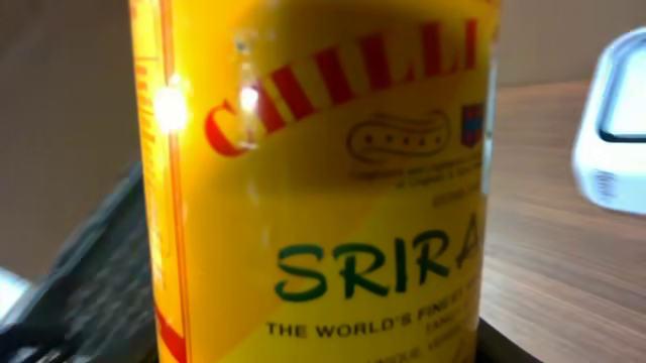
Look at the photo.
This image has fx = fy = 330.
Query: depth check: the spot at pixel (600, 100) vs the spot at pixel (165, 337), which is farther
Result: The spot at pixel (600, 100) lies farther out.
Query: Please report the distance between the lens and the spot at (614, 120). (Unit: m)
Result: I'd say 0.242 m.
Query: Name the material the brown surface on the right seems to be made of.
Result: Wood or wood-look laminate
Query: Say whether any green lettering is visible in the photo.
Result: Yes, there is green lettering in view.
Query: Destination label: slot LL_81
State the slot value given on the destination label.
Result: The destination slot is LL_81.
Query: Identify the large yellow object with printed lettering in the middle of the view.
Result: It is a container of chilli sauce.
